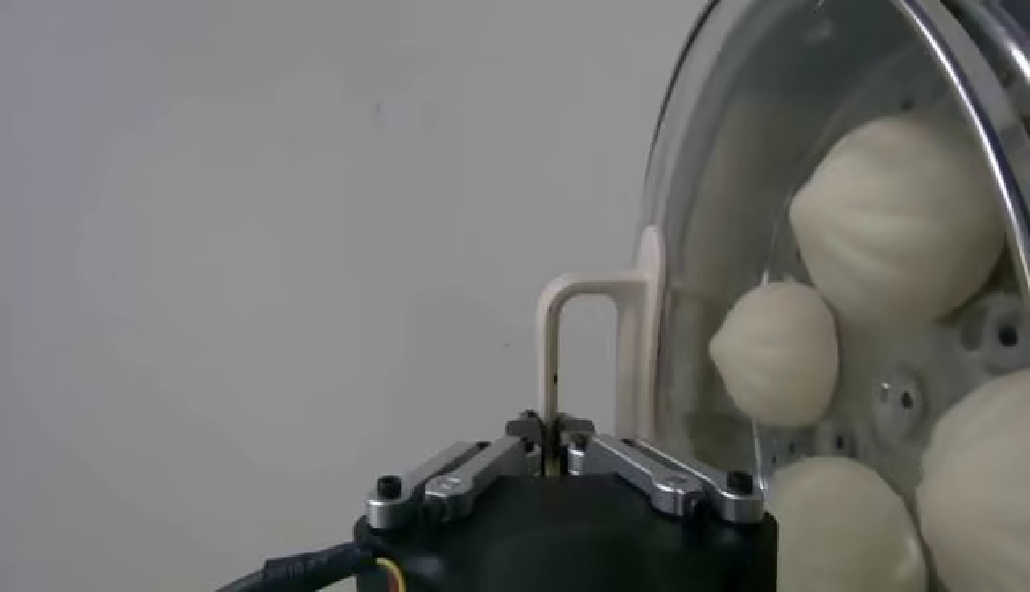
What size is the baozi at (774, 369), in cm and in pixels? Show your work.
Actual span ≈ 7.3 cm
Edges: (774, 283), (774, 425)
Span in the image = 425 - 283 = 142 px
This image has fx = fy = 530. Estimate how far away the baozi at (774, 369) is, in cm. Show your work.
Distance from the camera = focal length × actual span / span in the image = 530 × 7.3 / 142 = 27.2 cm
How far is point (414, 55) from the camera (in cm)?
49.6
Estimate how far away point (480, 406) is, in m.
0.558
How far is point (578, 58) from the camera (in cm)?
49.4
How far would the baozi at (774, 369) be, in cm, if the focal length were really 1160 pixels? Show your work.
Distance from the camera = focal length × actual span / span in the image = 1160 × 7.3 / 142 = 59.6 cm
